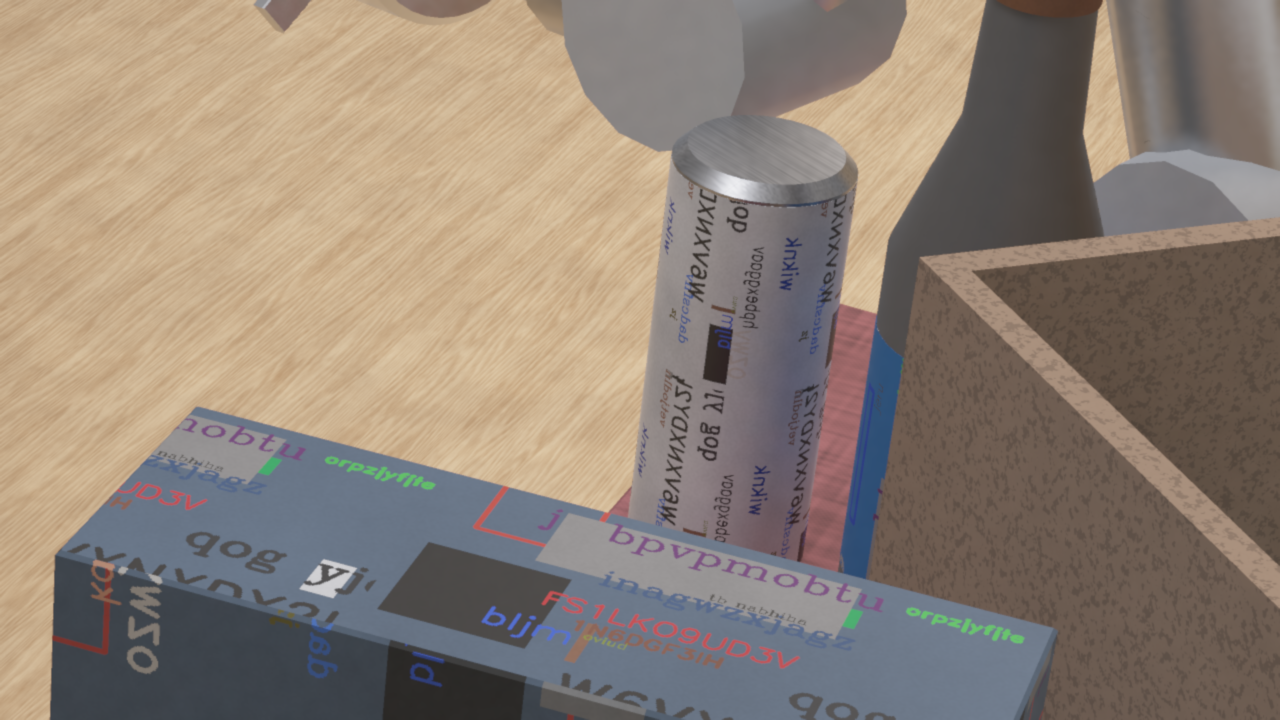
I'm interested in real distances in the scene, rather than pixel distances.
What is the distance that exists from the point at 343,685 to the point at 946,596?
0.19 m

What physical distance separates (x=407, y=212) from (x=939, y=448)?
1869 mm

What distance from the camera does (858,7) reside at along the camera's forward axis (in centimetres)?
107.7

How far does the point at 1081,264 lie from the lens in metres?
0.78

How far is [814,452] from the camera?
105.1cm

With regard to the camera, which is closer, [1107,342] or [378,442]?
[1107,342]

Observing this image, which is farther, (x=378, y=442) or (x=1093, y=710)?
(x=378, y=442)

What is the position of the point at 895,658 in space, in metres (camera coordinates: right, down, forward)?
(0.044, 0.052, 0.629)

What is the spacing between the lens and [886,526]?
0.80 m

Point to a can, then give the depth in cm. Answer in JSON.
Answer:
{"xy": [743, 331], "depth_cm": 101.3}

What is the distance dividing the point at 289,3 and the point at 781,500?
27.3 cm

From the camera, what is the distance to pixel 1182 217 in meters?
1.01

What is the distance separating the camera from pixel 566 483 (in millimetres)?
2306

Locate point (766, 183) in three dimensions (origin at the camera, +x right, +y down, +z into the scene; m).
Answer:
(0.035, -0.049, 0.996)

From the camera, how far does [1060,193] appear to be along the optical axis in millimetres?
933

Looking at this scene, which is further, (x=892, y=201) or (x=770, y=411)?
(x=892, y=201)

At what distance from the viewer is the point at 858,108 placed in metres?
2.87

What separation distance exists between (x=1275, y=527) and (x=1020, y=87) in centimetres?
14.4
